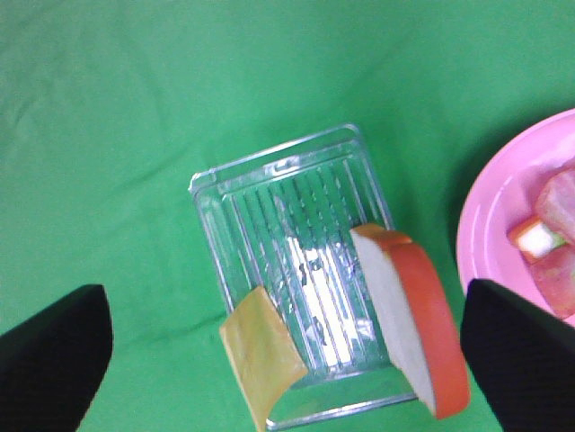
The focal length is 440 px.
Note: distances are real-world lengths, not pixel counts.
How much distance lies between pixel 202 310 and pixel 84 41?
260mm

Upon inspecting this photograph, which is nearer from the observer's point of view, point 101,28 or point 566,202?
point 566,202

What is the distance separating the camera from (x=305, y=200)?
36.6 cm

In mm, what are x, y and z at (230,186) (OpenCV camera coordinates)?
(-47, -8, 375)

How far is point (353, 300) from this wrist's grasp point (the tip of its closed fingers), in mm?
250

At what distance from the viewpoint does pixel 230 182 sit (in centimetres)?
37.5

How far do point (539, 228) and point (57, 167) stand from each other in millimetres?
396

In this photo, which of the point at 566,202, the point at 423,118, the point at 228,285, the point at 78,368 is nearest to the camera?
the point at 78,368

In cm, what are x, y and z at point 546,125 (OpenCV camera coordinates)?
(18.0, -4.9, 30.8)

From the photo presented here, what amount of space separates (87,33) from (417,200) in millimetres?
321

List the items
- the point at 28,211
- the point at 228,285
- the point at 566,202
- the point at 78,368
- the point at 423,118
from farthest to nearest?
the point at 28,211 > the point at 228,285 > the point at 423,118 > the point at 566,202 > the point at 78,368

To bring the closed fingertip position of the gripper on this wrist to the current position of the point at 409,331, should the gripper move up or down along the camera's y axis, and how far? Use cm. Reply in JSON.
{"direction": "down", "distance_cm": 4.1}

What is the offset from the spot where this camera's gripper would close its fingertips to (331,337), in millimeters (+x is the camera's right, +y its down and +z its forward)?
(37, 83, 240)

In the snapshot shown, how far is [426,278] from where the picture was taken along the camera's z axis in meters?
0.224

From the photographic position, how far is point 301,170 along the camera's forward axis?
1.201 ft

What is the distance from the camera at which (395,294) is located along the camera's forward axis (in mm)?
250

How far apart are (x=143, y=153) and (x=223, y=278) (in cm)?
13.0

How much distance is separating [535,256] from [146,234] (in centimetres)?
30.6

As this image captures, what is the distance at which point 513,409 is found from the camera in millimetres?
99

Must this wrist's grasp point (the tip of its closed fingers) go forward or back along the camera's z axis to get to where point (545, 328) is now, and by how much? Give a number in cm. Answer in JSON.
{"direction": "back", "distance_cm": 3.0}

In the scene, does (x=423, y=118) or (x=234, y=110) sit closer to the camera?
(x=423, y=118)

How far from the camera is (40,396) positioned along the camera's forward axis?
8.9 centimetres

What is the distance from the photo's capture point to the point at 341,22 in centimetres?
36.3

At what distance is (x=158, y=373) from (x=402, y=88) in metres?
0.315

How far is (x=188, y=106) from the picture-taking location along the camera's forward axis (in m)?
0.383

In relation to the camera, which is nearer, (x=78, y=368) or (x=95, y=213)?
(x=78, y=368)

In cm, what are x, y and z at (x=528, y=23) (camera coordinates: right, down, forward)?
(18.5, -13.1, 34.0)
